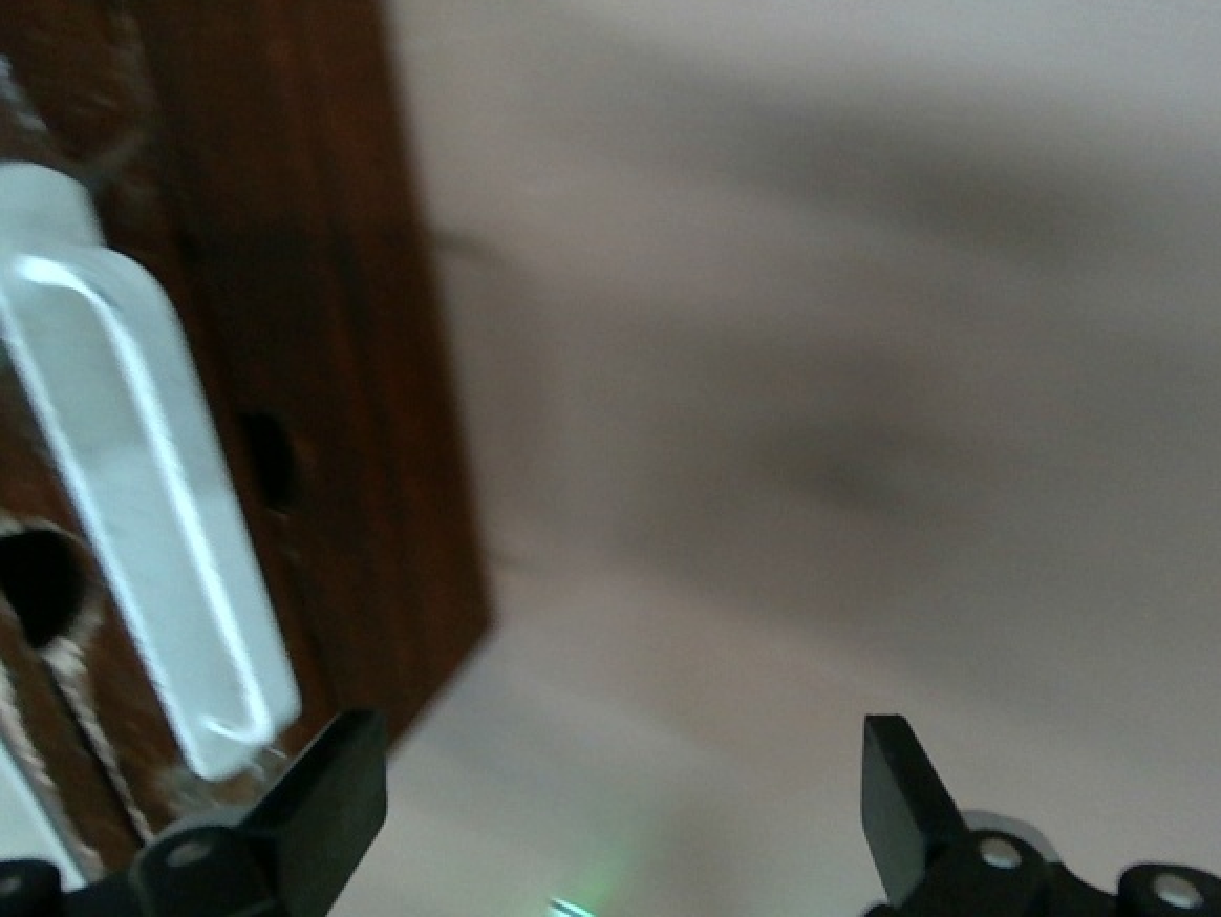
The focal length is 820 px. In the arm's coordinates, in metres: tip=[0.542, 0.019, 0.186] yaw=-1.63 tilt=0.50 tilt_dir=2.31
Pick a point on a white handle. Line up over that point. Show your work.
White handle: pixel (91, 330)
Spot straight below the gripper: (814, 332)
Gap right in the picture: about -0.176 m
Gap up in the picture: about 0.039 m
Picture right, in the arm's axes = (cos(yaw), sin(yaw)) = (cos(-1.63), sin(-1.63)) = (-0.059, -0.998)
Picture up, in the arm's axes = (-sin(yaw), cos(yaw)) = (0.998, -0.059)
Move = gap right * picture right + gap up * picture up = -0.176 * (-0.059, -0.998) + 0.039 * (0.998, -0.059) = (0.049, 0.173) m
Goal = tip + move = (0.542, 0.019) + (0.049, 0.173) = (0.591, 0.192) m
Distance to move = sqrt(0.049^2 + 0.173^2) = 0.180 m
Lined up before the move (within 0.02 m)? 0.180 >= 0.02, so no
